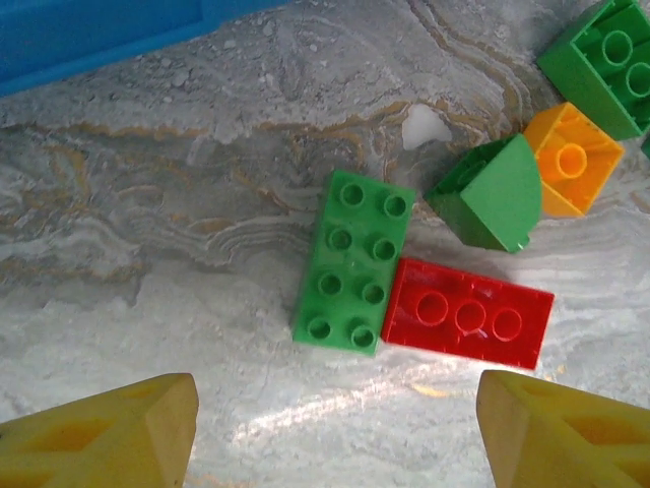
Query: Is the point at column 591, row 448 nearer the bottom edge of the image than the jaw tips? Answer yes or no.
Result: yes
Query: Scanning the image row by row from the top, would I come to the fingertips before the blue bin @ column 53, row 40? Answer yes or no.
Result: no
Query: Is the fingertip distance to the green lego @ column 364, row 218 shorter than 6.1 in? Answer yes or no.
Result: yes
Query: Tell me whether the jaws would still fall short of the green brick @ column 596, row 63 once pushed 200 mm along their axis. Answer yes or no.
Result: no
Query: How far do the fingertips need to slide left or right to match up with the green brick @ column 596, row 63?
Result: 10.2 cm to the right
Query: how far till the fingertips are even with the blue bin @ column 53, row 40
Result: 5.0 cm
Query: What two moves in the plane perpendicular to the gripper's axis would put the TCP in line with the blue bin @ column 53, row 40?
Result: 7.7 cm to the left and 7.6 cm up
